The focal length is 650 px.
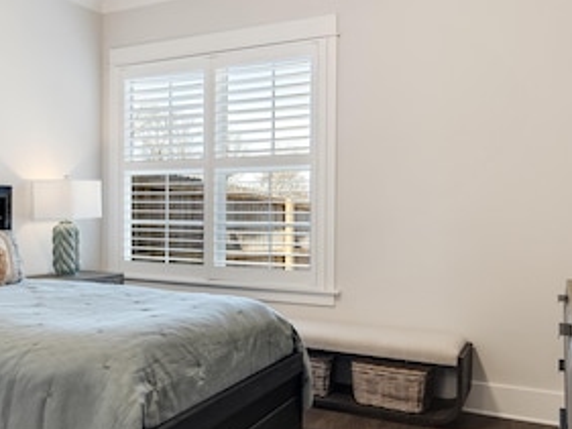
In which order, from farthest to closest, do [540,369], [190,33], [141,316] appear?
[190,33]
[540,369]
[141,316]

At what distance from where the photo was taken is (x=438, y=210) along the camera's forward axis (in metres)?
4.06

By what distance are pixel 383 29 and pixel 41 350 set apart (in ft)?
9.79

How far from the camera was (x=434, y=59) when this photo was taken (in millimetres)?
4071

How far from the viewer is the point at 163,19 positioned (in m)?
4.82

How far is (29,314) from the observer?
2.58 metres

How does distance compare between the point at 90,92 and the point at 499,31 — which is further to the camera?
the point at 90,92

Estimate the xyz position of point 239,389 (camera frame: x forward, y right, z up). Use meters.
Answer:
(2.55, -0.19, -0.69)

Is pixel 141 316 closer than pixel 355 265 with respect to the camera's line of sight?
Yes

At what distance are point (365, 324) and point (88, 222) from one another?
7.37 feet

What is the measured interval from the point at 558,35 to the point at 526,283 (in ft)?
4.42

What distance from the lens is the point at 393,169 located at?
13.7 feet

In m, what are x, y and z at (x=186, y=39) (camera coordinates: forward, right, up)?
(4.71, -0.74, 1.26)

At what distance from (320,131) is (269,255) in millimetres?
890

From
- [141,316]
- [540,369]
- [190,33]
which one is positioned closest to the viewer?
[141,316]

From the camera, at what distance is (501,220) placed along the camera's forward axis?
3.93 m

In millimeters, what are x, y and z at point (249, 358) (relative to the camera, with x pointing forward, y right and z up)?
(2685, -159, -598)

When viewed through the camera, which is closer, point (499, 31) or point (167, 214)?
point (499, 31)

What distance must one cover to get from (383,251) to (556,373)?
1137 mm

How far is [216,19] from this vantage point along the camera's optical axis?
463cm

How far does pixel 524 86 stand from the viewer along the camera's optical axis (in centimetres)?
389

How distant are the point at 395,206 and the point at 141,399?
101 inches

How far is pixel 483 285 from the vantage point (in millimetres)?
3962
